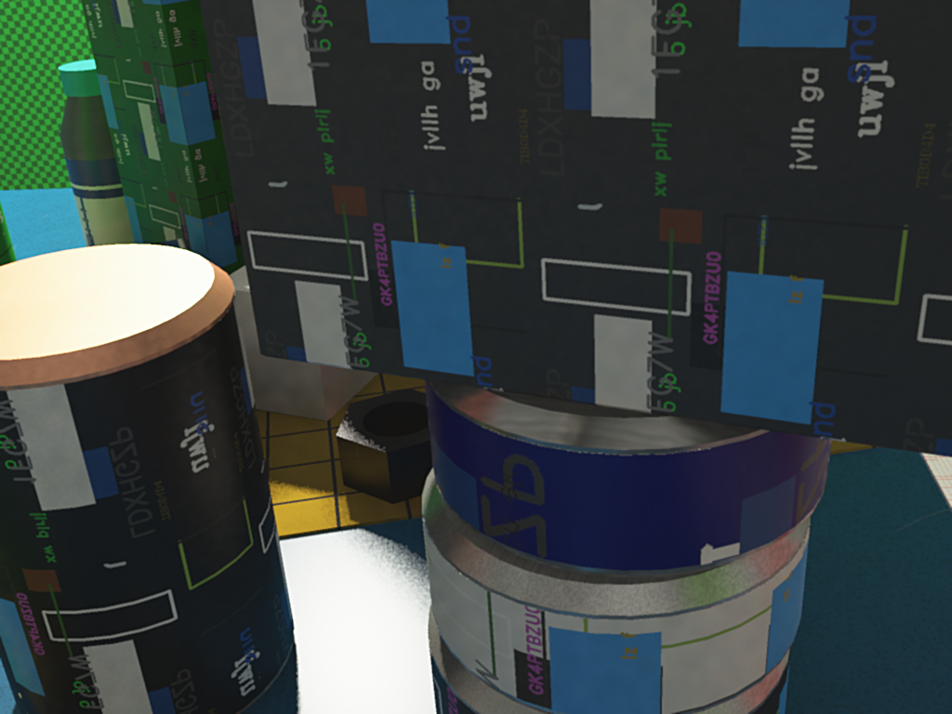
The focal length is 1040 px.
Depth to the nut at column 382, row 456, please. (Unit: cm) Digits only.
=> 33.8
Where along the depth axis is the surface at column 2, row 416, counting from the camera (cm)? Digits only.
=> 20.9
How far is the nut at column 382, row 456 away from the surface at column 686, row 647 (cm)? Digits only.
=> 15.9
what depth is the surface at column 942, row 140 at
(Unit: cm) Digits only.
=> 14.4
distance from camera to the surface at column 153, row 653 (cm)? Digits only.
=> 24.0
